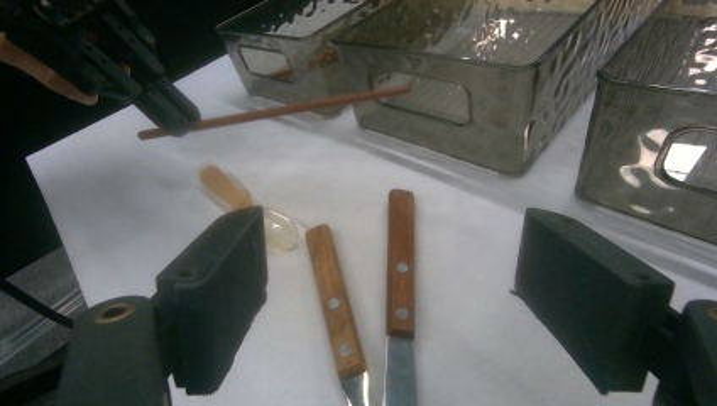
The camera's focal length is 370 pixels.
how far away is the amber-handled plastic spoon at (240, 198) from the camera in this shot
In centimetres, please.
28.4

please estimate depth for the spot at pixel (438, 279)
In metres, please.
0.199

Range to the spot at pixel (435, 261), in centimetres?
20.7

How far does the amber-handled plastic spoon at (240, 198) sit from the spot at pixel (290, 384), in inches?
6.0

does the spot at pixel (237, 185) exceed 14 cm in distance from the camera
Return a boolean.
true

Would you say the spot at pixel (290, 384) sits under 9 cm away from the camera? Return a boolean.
false

